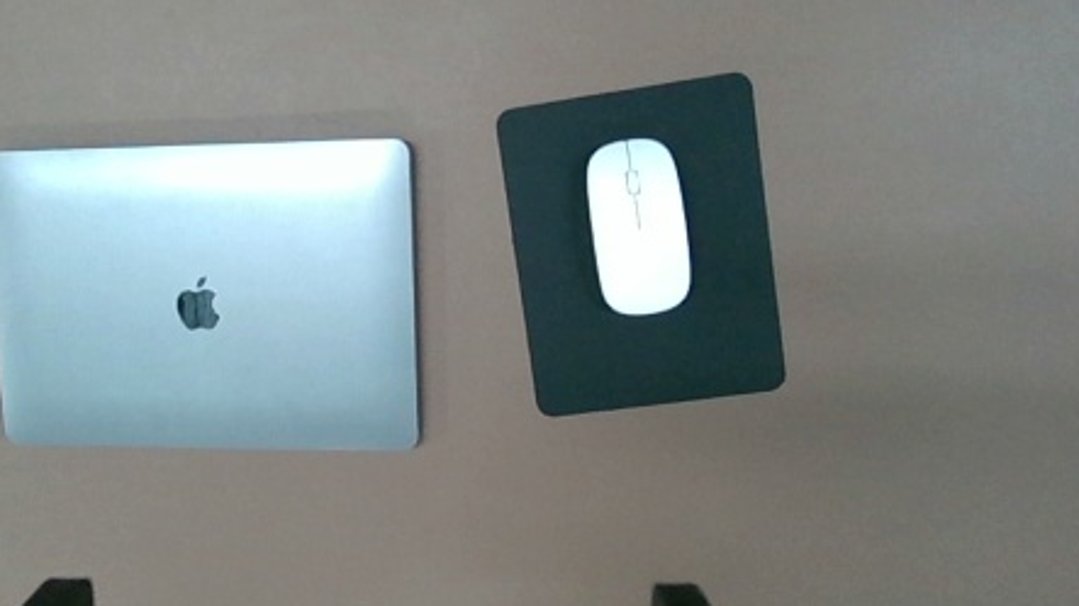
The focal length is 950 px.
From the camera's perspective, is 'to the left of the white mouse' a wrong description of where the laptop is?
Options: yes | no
no
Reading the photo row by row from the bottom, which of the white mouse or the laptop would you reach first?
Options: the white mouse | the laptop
the laptop
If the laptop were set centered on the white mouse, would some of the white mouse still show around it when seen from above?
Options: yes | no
no
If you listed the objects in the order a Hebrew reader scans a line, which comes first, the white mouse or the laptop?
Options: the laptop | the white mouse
the white mouse
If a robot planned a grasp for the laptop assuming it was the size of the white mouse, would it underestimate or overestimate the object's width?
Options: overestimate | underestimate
underestimate
